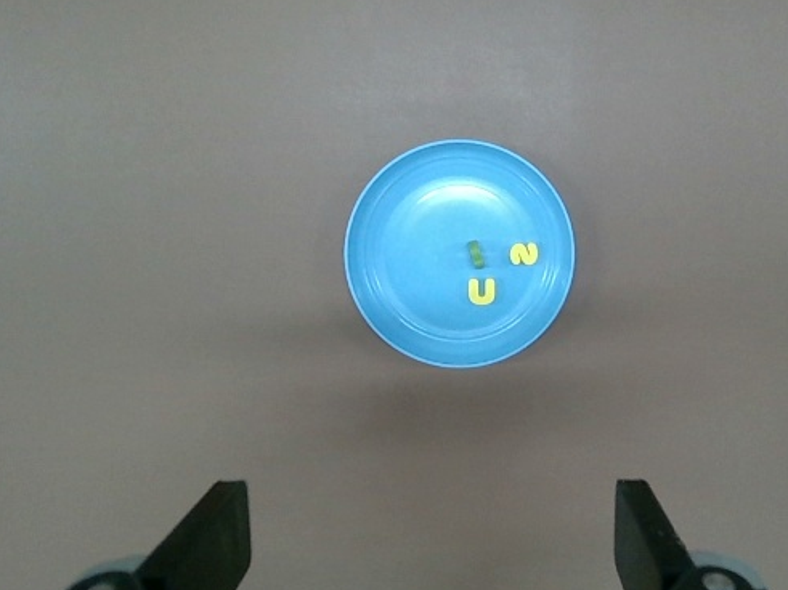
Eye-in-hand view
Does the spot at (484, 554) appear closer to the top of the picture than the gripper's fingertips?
no

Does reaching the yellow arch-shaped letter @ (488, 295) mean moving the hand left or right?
right

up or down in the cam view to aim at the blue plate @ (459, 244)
up

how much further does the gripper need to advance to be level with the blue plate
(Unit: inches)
about 15.4 in

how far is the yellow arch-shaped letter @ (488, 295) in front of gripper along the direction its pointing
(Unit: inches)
about 15.3 in

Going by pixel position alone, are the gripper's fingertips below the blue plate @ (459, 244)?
yes

